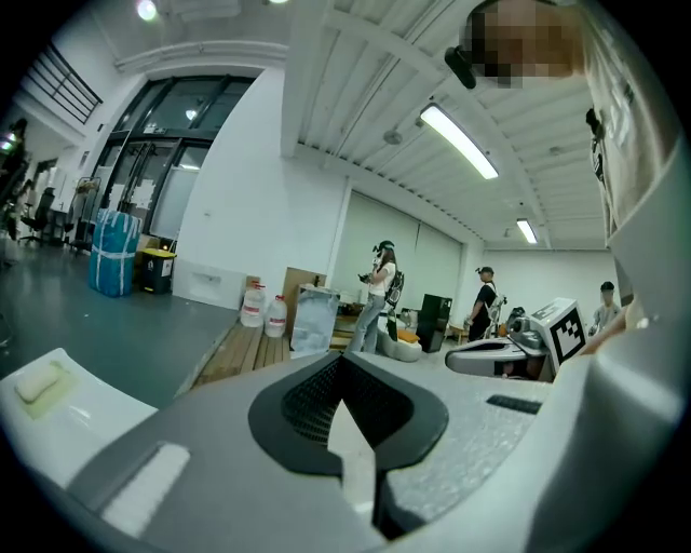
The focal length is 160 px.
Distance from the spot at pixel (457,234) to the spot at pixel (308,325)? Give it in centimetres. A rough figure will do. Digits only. 408
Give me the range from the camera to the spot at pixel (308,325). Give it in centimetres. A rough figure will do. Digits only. 195
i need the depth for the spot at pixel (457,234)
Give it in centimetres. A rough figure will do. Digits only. 362
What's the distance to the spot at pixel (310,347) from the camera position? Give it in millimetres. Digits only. 1971
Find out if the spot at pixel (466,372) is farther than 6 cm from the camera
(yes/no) Yes.
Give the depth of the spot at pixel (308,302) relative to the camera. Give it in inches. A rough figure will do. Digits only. 77
